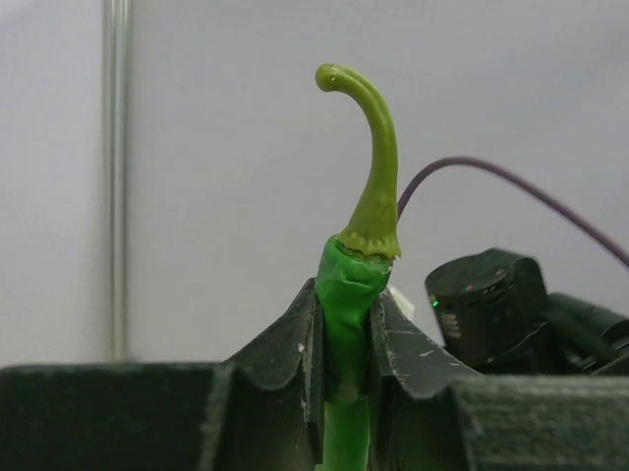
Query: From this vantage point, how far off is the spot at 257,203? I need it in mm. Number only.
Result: 754
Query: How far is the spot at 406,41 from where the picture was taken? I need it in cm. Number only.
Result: 66.6
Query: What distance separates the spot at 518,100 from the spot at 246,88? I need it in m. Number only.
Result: 0.447
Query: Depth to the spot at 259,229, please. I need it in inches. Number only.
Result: 29.8
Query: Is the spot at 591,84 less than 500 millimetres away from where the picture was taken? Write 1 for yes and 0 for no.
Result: 0
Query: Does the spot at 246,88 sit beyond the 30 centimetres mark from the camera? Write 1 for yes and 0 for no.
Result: 1
